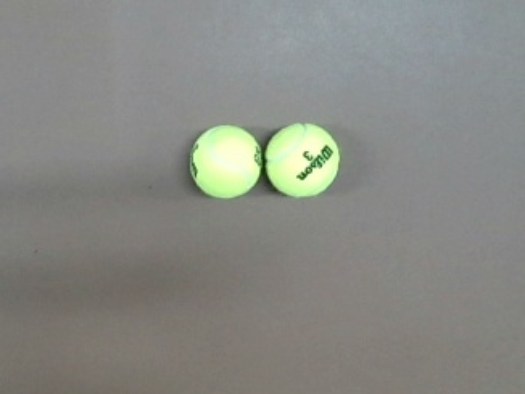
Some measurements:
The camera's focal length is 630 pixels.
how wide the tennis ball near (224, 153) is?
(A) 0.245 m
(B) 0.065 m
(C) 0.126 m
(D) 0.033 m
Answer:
B
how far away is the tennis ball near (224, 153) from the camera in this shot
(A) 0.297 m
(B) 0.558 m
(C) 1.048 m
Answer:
B
